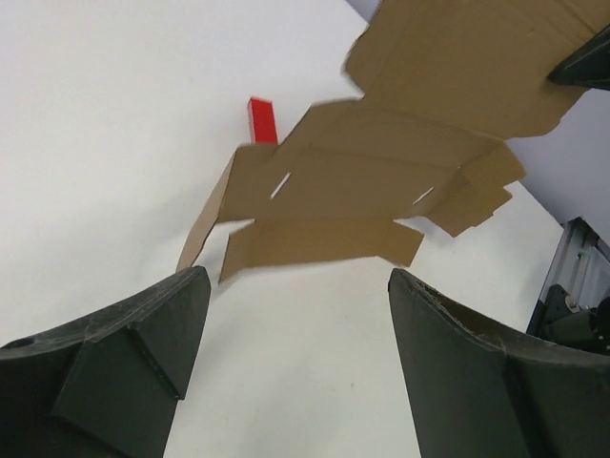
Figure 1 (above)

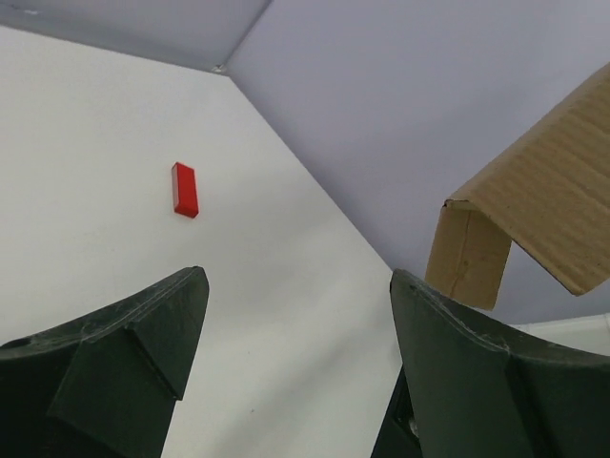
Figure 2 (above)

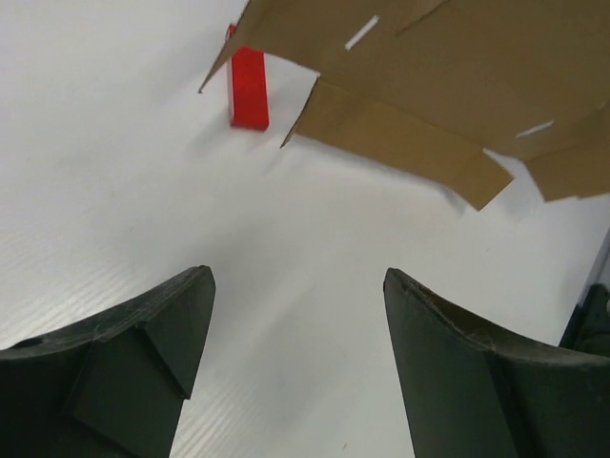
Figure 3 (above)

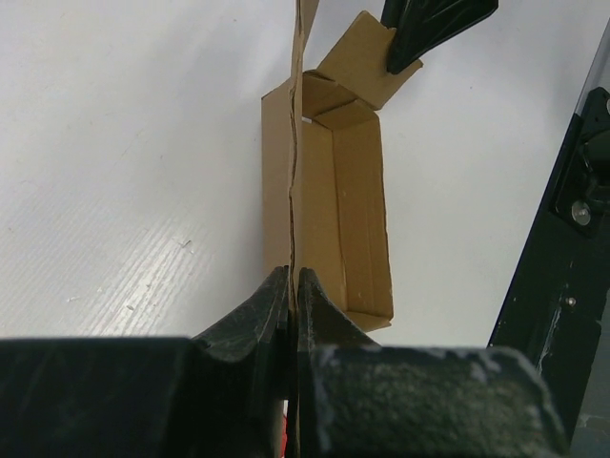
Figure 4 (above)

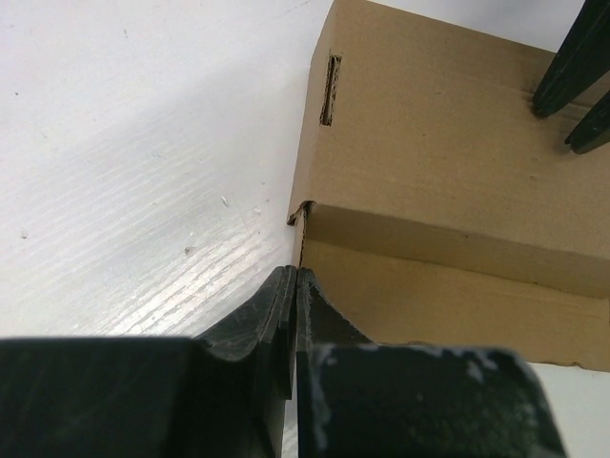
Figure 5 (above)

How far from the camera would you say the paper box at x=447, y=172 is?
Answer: 5.6 inches
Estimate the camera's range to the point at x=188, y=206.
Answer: 6.9 inches
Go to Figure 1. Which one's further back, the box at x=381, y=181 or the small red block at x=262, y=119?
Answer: the small red block
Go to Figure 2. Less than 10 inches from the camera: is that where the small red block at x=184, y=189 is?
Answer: nope
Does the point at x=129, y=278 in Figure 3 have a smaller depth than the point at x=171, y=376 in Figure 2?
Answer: nope
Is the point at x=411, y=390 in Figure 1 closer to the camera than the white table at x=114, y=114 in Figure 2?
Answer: yep
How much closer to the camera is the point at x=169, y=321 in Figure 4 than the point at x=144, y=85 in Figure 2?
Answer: 12.4 inches
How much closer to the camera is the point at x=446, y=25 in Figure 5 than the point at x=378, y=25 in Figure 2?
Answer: 23.8 inches
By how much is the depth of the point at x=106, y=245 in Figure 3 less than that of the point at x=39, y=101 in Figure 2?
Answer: 7.8 inches
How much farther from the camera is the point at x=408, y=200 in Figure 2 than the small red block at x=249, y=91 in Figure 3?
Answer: 21.1 inches
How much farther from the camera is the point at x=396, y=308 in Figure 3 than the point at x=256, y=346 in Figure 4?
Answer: 2.2 inches
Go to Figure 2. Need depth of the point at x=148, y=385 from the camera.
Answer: 3.8 inches
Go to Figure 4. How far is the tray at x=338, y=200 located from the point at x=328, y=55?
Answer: 5.0 inches
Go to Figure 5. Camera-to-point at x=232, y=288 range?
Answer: 6.8 inches
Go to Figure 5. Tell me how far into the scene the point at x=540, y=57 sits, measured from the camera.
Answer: 6.3 inches
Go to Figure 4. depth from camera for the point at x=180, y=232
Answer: 11.9 inches
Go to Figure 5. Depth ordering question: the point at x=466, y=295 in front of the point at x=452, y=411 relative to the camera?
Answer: nope
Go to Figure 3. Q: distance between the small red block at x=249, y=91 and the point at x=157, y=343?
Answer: 9.3 inches
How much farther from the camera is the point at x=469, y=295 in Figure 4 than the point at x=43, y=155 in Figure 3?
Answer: 6.0 inches
